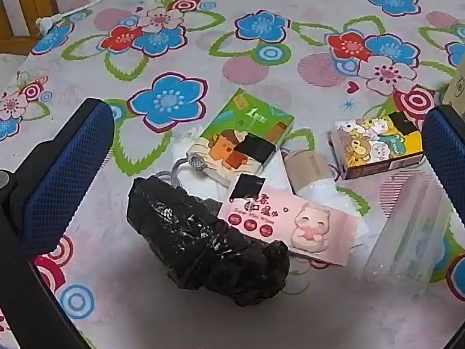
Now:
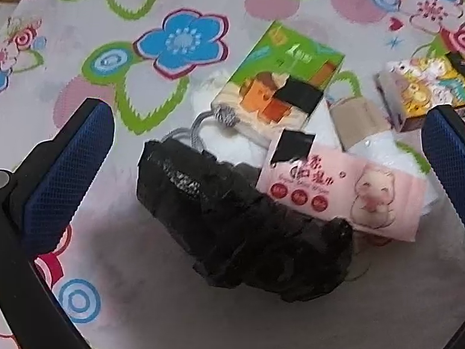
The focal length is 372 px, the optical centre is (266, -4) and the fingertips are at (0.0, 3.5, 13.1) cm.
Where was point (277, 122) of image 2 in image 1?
[237, 168]
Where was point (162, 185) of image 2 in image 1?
[145, 210]
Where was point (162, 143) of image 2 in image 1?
[147, 179]
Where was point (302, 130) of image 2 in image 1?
[256, 175]
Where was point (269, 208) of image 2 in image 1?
[223, 229]
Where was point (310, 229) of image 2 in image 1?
[254, 247]
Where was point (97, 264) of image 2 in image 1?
[93, 274]
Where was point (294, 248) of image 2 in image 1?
[241, 260]
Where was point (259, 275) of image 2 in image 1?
[215, 280]
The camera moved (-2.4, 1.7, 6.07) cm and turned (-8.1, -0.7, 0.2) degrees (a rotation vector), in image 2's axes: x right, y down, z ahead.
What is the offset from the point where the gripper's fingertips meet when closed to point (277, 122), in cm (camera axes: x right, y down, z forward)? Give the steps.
Same point in image 1: (237, 168)
Lens distortion: too large to triangulate
Depth by eye ≈ 20.0 cm
Right of the camera ≈ 0.6 cm
Down from the camera ≈ 7.1 cm
Offset = (right, down, depth) − fingertips = (0.6, 7.1, 20.0) − (0.0, 3.5, 13.1) = (0.6, 3.6, 6.9) cm
Between the fingers? no
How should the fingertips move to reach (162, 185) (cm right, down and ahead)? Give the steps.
Same point in image 1: (145, 210)
Lens distortion: too large to triangulate
Depth by eye ≈ 14.4 cm
Right of the camera ≈ -4.6 cm
Down from the camera ≈ 8.4 cm
Offset = (right, down, depth) − fingertips = (-4.6, 8.4, 14.4) − (0.0, 3.5, 13.1) = (-4.6, 4.9, 1.3) cm
Between the fingers? no
